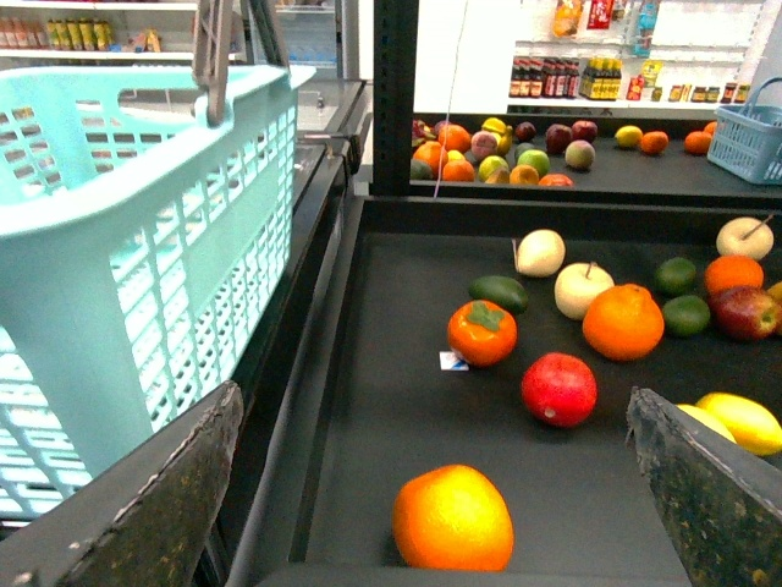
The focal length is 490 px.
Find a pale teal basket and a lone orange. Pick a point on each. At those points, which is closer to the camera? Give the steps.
Pale teal basket: pixel (136, 219), depth ≈ 19.5 cm
Lone orange: pixel (452, 516), depth ≈ 37.2 cm
Compare the depths: 19.5 < 37.2
Closer: pale teal basket
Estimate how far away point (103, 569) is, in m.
0.061
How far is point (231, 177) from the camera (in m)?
0.302
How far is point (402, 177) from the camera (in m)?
1.153
